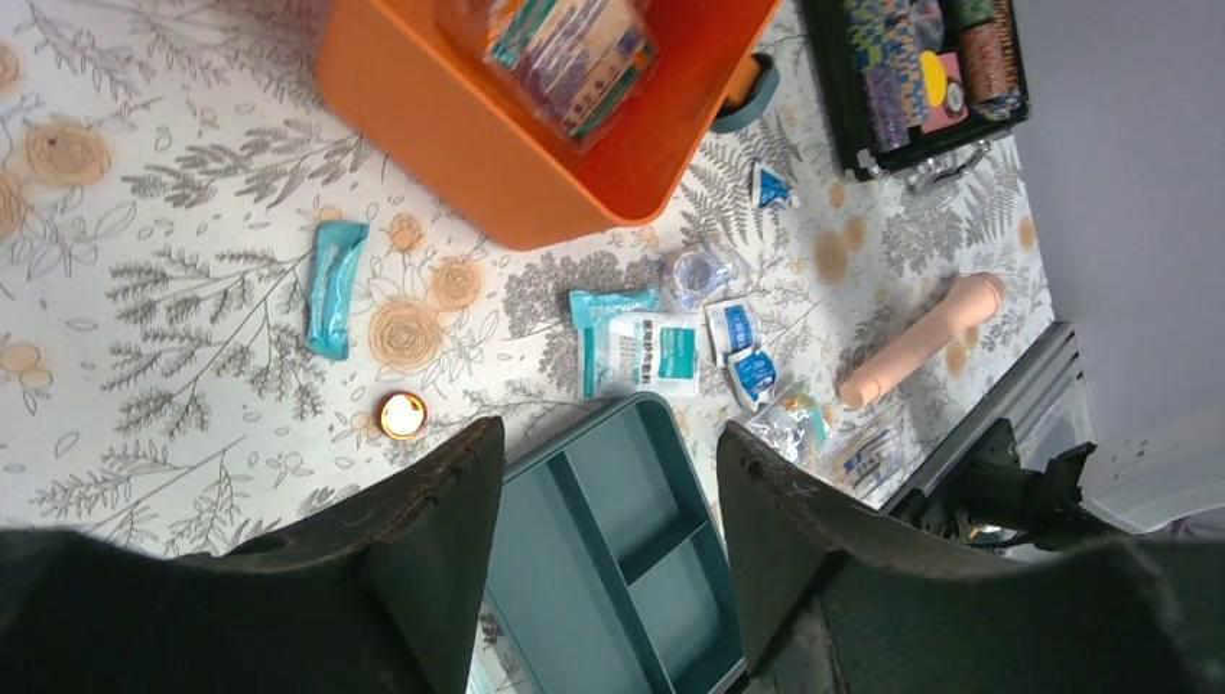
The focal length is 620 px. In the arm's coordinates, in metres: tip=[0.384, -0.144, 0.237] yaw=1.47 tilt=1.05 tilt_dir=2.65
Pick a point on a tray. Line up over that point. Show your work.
Tray: at (610, 577)
Going straight down, the gripper lands at: (390, 408)
Gap right in the image ≈ 0.139 m
Gap up in the image ≈ -0.111 m
Image right, in the arm's axes = (cos(yaw), sin(yaw)) = (cos(1.47), sin(1.47)) = (0.101, 0.995)
Image up, in the arm's axes = (-sin(yaw), cos(yaw)) = (-0.995, 0.101)
Move = gap right · image right + gap up · image up = 0.139 · (0.101, 0.995) + (-0.111) · (-0.995, 0.101) = (0.124, 0.127) m
Target = tip + move = (0.384, -0.144) + (0.124, 0.127) = (0.508, -0.017) m
Distance to move = √(0.124² + 0.127²) = 0.177 m
Already lined up (within 0.02 m)? 0.177 ≥ 0.02, so no
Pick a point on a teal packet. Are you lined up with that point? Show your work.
Teal packet: at (343, 234)
Going straight down, the gripper lands at: (390, 408)
Gap right in the image ≈ -0.027 m
Gap up in the image ≈ 0.089 m
Image right, in the arm's axes = (cos(yaw), sin(yaw)) = (cos(1.47), sin(1.47)) = (0.101, 0.995)
Image up, in the arm's axes = (-sin(yaw), cos(yaw)) = (-0.995, 0.101)
Move = gap right · image right + gap up · image up = -0.027 · (0.101, 0.995) + 0.089 · (-0.995, 0.101) = (-0.091, -0.018) m
Target = tip + move = (0.384, -0.144) + (-0.091, -0.018) = (0.293, -0.162) m
Distance to move = √((-0.091)² + (-0.018)²) = 0.093 m
Lined up (within 0.02 m)? 0.093 ≥ 0.02, so no
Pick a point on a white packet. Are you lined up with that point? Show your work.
White packet: at (640, 353)
Going straight down, the gripper lands at: (390, 408)
Gap right in the image ≈ 0.164 m
Gap up in the image ≈ 0.035 m
Image right, in the arm's axes = (cos(yaw), sin(yaw)) = (cos(1.47), sin(1.47)) = (0.101, 0.995)
Image up, in the arm's axes = (-sin(yaw), cos(yaw)) = (-0.995, 0.101)
Move = gap right · image right + gap up · image up = 0.164 · (0.101, 0.995) + 0.035 · (-0.995, 0.101) = (-0.018, 0.167) m
Target = tip + move = (0.384, -0.144) + (-0.018, 0.167) = (0.366, 0.023) m
Distance to move = √((-0.018)² + 0.167²) = 0.168 m
Lined up (within 0.02 m)? 0.168 ≥ 0.02, so no
